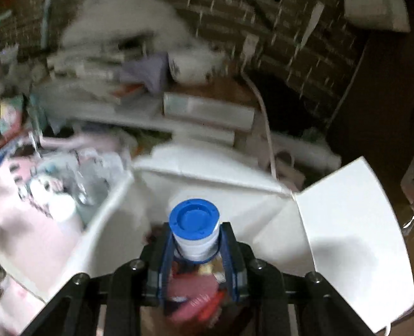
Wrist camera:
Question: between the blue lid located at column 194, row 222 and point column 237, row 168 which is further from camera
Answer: Point column 237, row 168 is farther.

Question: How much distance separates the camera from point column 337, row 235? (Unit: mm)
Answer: I'd estimate 111 mm.

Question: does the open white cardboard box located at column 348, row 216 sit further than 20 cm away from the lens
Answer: no

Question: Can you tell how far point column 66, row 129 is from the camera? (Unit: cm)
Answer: It's 31.7 cm away.

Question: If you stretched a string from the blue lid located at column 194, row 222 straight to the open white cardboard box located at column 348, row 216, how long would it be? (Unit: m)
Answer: Roughly 0.112 m.

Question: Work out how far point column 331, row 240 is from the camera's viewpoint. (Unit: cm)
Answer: Around 11.4 cm.

